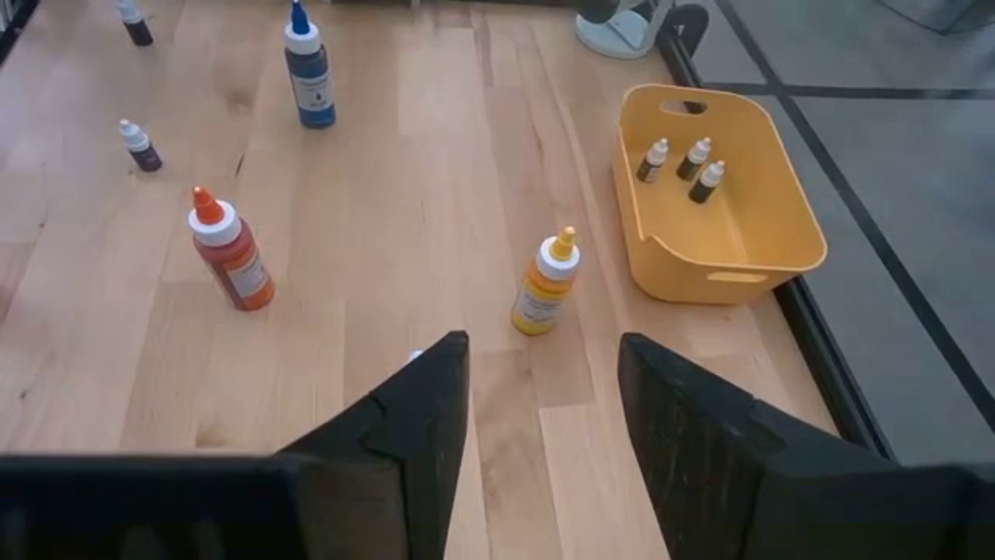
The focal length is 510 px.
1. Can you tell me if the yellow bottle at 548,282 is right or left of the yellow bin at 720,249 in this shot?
left
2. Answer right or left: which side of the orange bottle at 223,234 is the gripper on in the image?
right
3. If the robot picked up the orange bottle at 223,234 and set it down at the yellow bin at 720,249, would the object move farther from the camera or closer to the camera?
farther
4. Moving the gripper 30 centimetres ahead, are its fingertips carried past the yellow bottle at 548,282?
yes
